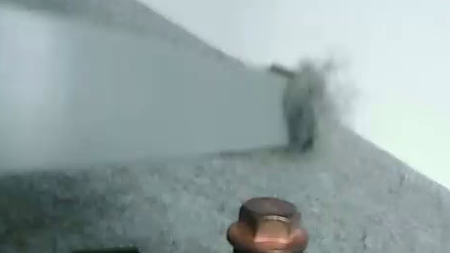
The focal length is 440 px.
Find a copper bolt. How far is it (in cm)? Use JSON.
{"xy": [267, 228], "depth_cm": 10.6}
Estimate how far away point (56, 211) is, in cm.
26.4
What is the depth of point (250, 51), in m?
0.54
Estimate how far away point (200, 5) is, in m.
0.55
